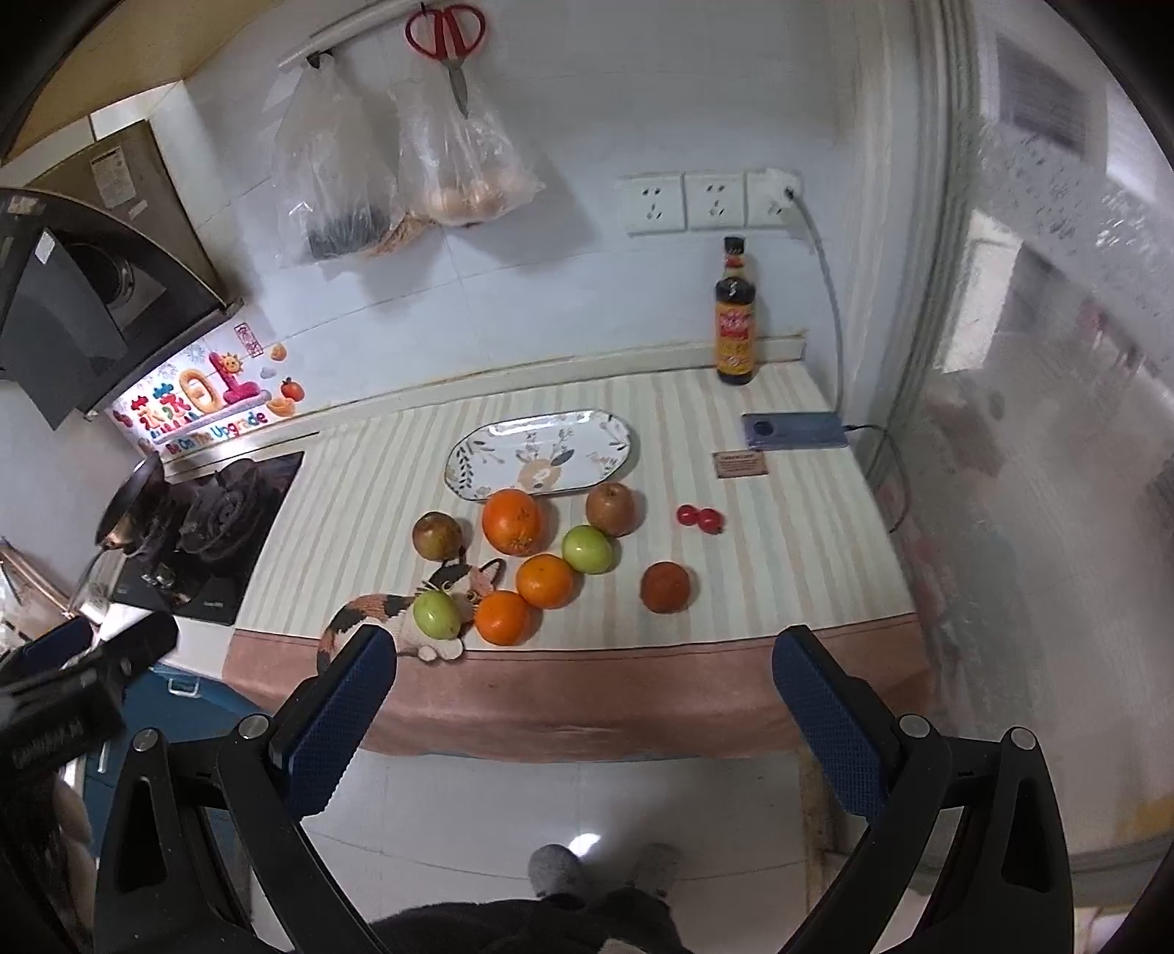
<question>Please state which is smaller in reality, the big orange near (512,519) or the oval plate near (541,459).</question>
<answer>The big orange</answer>
<question>Measured from the camera's view, what's the offset of the oval plate near (541,459) from the brown apple near (611,508) in left/right, up/down and forward/back? (Unit: millimetres)</question>
<answer>Left 94 millimetres; up 69 millimetres; forward 138 millimetres</answer>
<question>Is the brown apple near (611,508) skinnier than 30 millimetres?</question>
<answer>No</answer>
<question>To get to the bottle, must the big orange near (512,519) move right or left in the picture?</question>
<answer>Right</answer>
<question>Is the width of the green apple near (588,549) under 20 millimetres?</question>
<answer>No</answer>
<question>What horizontal direction, left or right, takes the green apple near (588,549) to the phone in this picture?</question>
<answer>Right</answer>
<question>From this view, does the dark reddish fruit near (665,585) appear narrower than 30 millimetres?</question>
<answer>No</answer>
<question>In the camera's frame, what displacement brings the phone near (797,430) to where the dark reddish fruit near (665,585) is? Give left/right, up/down and forward/back. (Unit: millimetres)</question>
<answer>Left 229 millimetres; down 192 millimetres; back 147 millimetres</answer>
